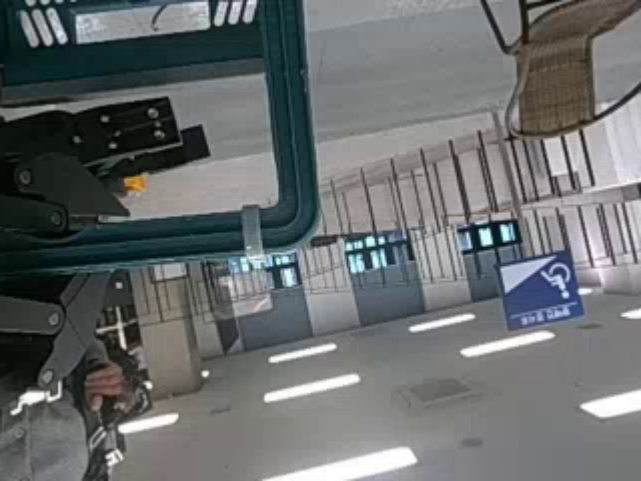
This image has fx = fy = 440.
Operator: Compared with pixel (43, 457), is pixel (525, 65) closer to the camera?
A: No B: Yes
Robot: A
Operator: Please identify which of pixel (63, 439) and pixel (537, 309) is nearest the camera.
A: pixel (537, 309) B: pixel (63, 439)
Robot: B
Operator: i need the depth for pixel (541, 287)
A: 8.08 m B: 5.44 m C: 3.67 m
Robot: C
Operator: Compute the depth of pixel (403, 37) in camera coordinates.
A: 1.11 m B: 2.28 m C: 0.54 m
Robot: B
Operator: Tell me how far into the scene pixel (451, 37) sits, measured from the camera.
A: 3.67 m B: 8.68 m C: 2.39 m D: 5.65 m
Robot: C
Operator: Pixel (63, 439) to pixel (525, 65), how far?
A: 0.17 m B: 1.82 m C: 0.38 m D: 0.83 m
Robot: B
